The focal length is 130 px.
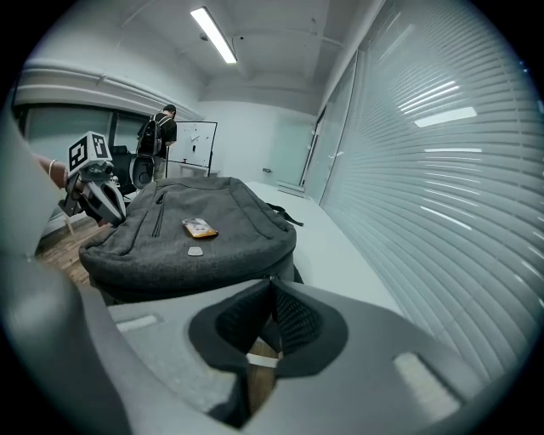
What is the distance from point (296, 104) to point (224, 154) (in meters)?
2.067

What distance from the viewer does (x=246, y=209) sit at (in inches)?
11.46

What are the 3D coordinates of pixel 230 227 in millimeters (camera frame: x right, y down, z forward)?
(-76, 18, 225)

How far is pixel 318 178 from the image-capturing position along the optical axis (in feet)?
3.949

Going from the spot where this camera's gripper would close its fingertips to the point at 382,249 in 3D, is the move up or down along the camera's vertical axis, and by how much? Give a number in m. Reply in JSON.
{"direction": "down", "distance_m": 0.039}

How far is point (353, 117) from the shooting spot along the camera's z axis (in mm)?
631

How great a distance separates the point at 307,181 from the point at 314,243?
164.6 centimetres

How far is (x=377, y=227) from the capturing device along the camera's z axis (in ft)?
1.098

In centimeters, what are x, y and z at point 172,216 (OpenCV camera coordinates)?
(-20.0, -0.2, 21.7)

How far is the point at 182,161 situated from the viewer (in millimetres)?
2402

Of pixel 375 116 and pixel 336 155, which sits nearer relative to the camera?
pixel 375 116

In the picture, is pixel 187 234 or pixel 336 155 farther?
pixel 336 155

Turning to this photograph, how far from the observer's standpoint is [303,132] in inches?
99.18

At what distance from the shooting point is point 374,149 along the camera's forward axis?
1.349 ft

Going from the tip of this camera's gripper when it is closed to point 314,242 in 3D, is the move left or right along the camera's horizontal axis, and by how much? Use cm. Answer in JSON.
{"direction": "right", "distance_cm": 12.5}

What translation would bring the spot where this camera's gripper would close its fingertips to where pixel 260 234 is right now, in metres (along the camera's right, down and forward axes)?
(-0.013, -0.025, 0.104)

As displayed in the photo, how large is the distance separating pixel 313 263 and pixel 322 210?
0.591 m

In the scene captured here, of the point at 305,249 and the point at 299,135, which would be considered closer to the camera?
the point at 305,249

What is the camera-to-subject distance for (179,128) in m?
2.143

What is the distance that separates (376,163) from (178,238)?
633 mm

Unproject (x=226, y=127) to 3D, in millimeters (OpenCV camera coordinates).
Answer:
(-1137, -2194, 2686)

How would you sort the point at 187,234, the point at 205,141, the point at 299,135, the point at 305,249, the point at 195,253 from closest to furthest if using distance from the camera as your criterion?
the point at 195,253 → the point at 187,234 → the point at 305,249 → the point at 205,141 → the point at 299,135

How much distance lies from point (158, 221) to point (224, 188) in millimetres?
230

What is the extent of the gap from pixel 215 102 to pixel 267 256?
13.431 ft

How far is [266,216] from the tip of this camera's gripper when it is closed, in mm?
169

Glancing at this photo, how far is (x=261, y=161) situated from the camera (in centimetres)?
285.1

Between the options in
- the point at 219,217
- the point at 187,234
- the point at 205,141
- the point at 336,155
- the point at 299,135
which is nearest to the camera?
the point at 187,234
